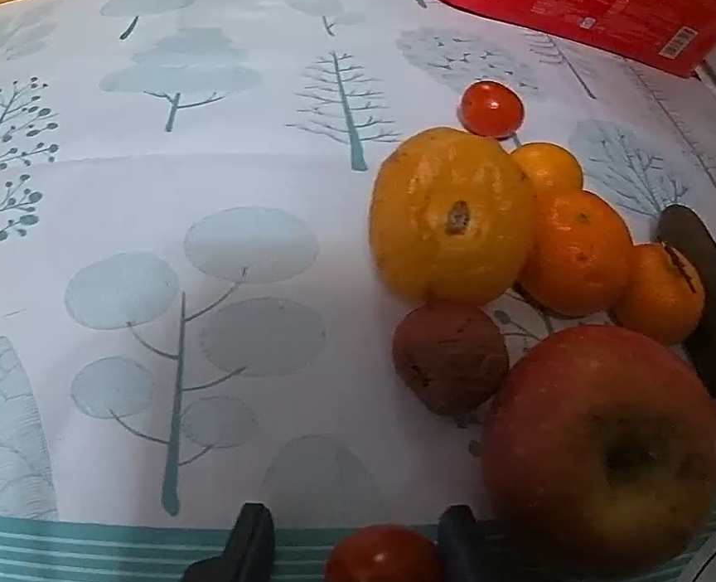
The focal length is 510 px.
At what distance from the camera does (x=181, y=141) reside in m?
0.192

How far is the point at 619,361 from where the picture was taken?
10.3 centimetres

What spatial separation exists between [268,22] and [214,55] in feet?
0.163

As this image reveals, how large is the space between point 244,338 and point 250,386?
0.016 metres

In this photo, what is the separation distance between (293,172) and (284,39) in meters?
0.111

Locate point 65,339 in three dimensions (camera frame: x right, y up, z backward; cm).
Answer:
(-8.9, -1.1, -13.7)

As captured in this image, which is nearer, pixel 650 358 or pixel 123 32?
pixel 650 358

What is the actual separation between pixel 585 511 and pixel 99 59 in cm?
27.9

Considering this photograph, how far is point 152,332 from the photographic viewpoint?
5.66 inches

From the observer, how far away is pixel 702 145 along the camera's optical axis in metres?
0.311

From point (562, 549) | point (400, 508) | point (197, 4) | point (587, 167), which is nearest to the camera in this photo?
point (562, 549)

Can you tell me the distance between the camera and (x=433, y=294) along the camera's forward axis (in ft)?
0.472

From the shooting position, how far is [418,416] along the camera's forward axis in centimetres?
14.5

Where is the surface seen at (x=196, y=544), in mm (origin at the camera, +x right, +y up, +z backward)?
(-41, -63, -113)

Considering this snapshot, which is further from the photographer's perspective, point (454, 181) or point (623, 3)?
point (623, 3)

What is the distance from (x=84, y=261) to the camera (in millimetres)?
153

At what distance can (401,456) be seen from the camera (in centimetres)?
13.7

